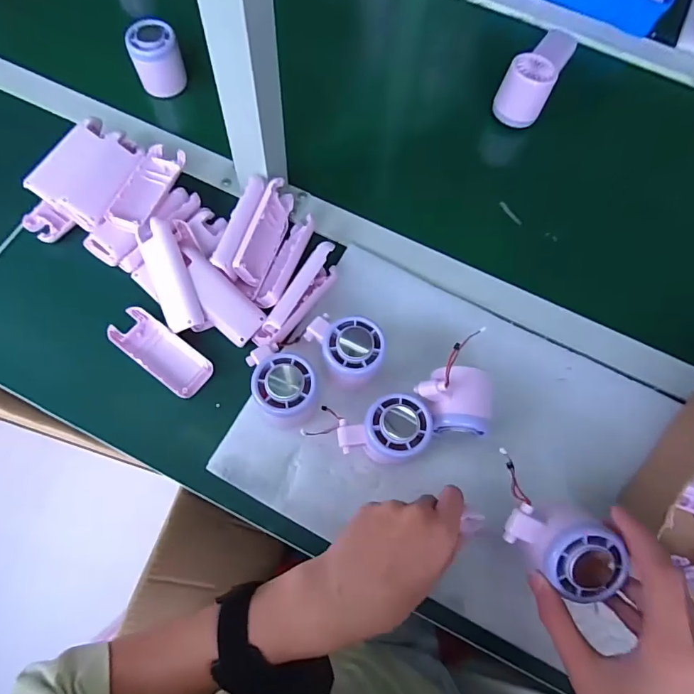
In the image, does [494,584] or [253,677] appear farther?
[494,584]

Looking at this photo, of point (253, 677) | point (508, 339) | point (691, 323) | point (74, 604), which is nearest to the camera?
point (253, 677)

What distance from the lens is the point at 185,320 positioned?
42.1cm

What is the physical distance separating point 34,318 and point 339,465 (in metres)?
0.395

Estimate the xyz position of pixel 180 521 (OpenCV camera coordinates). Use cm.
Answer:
(-17.9, 18.9, 44.9)

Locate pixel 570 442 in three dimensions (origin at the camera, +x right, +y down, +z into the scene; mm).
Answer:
(211, 92, 416)

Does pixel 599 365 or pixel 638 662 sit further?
pixel 599 365

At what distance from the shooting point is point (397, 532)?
0.289 metres

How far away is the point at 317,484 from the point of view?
0.386m

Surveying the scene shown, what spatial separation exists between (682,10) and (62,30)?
4.366 ft

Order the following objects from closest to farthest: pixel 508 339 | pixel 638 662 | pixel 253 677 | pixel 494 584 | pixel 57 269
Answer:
1. pixel 638 662
2. pixel 253 677
3. pixel 494 584
4. pixel 508 339
5. pixel 57 269

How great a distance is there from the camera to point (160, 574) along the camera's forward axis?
431 millimetres

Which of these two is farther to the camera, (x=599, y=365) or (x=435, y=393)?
(x=599, y=365)

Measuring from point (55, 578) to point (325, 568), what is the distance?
64.5cm

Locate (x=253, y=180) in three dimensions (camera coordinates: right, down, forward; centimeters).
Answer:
(-9.4, -16.3, 45.8)

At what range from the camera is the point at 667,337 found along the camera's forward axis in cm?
89.8

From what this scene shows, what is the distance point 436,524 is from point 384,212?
29.18 inches

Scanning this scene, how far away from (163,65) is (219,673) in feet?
2.056

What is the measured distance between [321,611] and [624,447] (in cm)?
32.8

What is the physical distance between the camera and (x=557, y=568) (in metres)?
0.291

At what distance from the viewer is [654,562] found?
0.249m

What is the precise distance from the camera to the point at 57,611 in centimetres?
65.2

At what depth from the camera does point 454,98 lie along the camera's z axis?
33.20 inches
